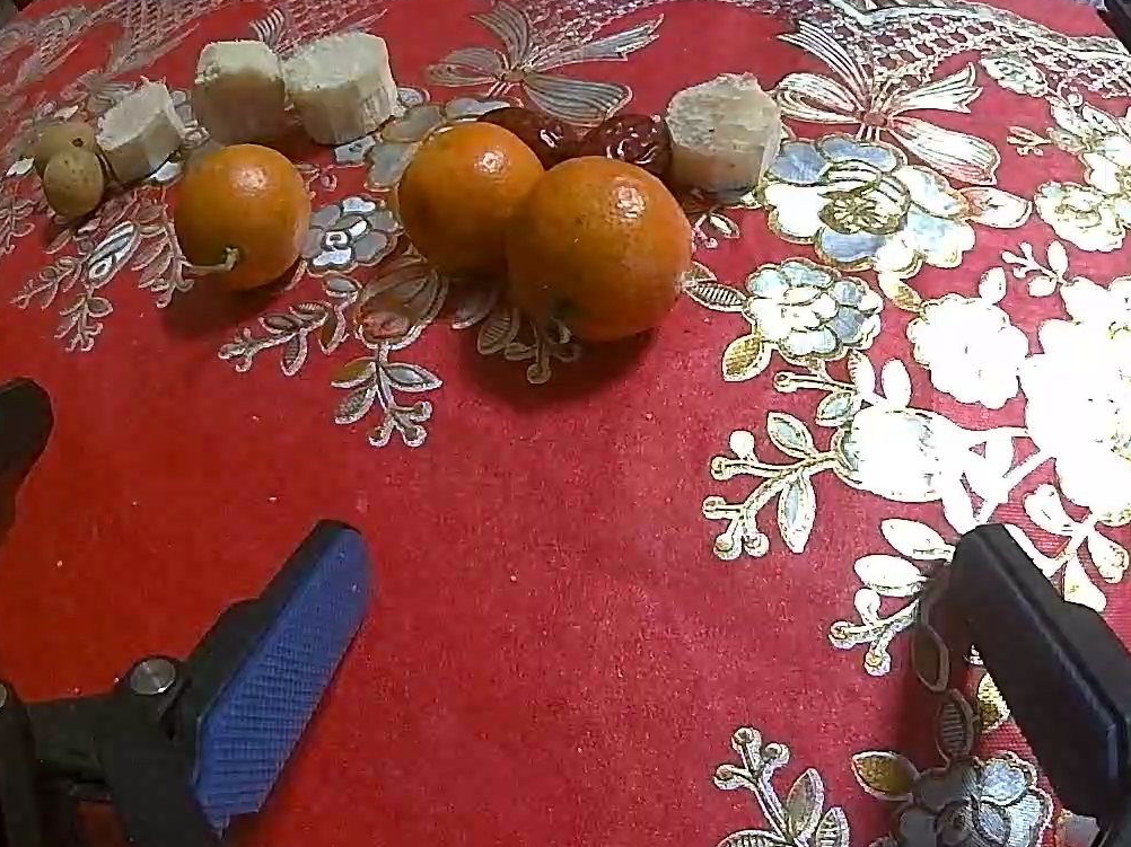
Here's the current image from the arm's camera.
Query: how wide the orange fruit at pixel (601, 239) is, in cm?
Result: 3.2
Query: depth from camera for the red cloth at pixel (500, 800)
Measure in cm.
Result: 8.8
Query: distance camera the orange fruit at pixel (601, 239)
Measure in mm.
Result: 119
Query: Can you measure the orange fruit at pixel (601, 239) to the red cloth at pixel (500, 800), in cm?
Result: 9.5
